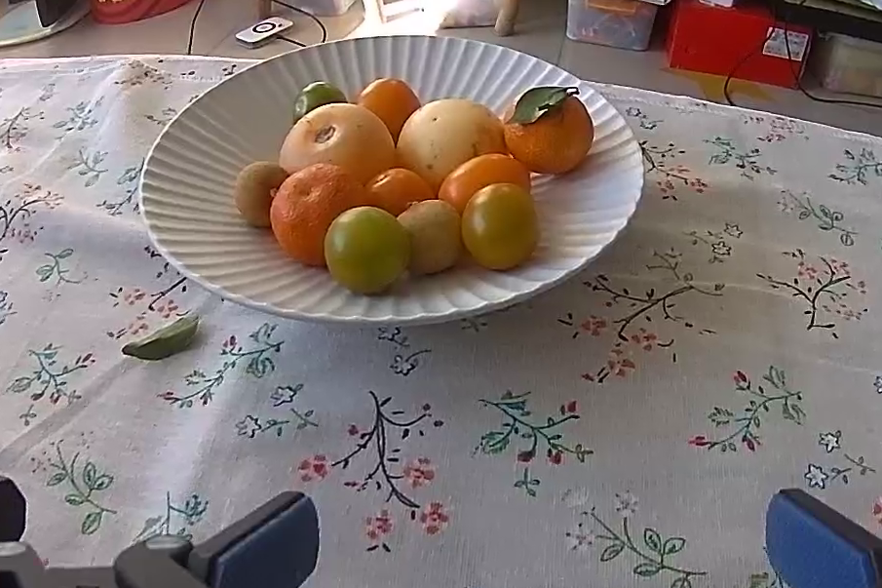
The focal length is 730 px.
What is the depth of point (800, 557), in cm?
11.2
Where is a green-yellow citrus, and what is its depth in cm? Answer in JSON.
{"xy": [365, 248], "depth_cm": 23.6}
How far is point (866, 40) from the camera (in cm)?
103.9
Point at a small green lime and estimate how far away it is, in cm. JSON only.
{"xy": [318, 95], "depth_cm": 31.3}
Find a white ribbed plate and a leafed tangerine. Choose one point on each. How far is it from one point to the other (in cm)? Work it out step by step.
White ribbed plate: pixel (207, 214), depth ≈ 26.8 cm
Leafed tangerine: pixel (550, 132), depth ≈ 28.7 cm
Gap in the image plane ≈ 14.2 cm
Depth gap = 28.7 − 26.8 = 1.9 cm
Total distance = √(gap in the image plane² + depth gap²) = √(14.2² + 1.9²) = 14.3 cm
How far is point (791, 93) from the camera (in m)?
1.11
